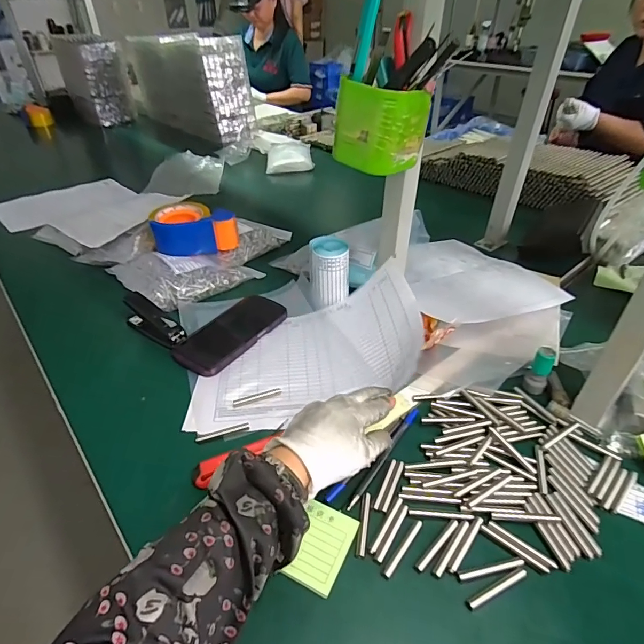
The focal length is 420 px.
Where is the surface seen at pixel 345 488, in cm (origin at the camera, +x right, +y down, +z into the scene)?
(2.3, 16.2, 40.7)

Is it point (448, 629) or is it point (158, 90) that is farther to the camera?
point (158, 90)

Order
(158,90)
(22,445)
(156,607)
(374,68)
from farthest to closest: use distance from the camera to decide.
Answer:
(158,90) > (22,445) > (374,68) > (156,607)

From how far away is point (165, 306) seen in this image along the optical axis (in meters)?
0.643

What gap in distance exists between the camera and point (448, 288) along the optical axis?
0.656 metres

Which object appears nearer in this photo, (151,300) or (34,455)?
(151,300)

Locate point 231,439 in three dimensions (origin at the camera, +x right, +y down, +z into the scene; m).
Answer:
(-0.099, 0.129, 0.460)

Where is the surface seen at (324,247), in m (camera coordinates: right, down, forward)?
(0.004, -0.110, 0.616)

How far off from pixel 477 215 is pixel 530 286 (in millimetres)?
530

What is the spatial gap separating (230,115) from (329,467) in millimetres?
1468

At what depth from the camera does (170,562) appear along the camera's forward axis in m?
0.271

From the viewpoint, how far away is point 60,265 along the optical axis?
2.519ft

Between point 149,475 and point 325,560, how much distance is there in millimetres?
195

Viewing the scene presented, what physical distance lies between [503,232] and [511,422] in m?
0.475

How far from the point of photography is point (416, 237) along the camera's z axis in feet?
2.156

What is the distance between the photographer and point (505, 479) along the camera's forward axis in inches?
15.89

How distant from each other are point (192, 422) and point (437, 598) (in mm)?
301

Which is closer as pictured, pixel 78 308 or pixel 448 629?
pixel 448 629

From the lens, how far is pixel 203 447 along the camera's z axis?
1.479ft

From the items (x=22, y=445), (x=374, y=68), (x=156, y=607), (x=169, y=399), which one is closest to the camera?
(x=156, y=607)

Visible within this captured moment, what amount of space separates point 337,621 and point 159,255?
590mm

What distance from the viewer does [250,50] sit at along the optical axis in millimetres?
2224

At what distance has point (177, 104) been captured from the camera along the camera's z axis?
1650 millimetres
